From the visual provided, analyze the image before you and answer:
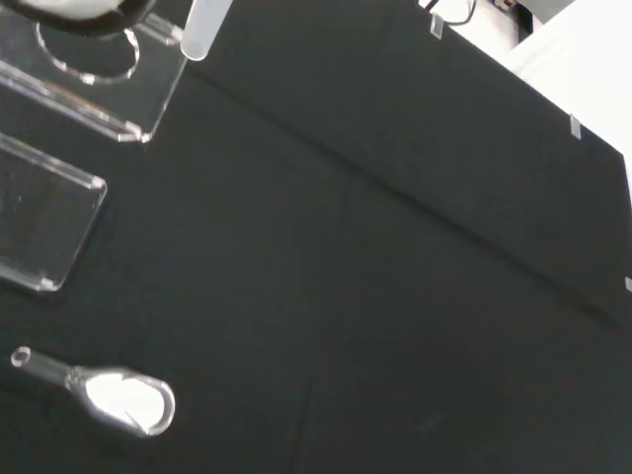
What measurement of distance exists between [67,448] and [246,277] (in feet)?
0.598

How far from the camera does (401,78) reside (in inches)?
28.84

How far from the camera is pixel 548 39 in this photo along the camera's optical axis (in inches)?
47.32

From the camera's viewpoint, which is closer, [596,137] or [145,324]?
[145,324]

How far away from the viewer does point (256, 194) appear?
0.539 meters

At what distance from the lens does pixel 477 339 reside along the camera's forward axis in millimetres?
620

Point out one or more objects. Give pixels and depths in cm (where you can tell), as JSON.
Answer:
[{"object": "black-clothed desk", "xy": [395, 296], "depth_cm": 58.1}, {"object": "spout", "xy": [206, 30]}]

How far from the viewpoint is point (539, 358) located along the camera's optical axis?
0.661 meters

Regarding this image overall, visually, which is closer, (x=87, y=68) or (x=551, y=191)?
(x=87, y=68)

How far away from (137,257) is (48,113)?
5.11 inches

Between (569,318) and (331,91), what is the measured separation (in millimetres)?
386

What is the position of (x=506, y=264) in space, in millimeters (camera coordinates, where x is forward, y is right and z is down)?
(696, 215, 30)

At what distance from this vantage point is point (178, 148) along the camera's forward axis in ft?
1.685

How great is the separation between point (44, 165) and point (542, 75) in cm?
104.6

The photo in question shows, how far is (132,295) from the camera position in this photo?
439 mm

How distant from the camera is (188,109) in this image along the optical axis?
0.537 metres

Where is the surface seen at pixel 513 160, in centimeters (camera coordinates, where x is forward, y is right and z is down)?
(79.4, 25.4, -10.2)

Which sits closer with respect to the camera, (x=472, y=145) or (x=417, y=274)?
(x=417, y=274)
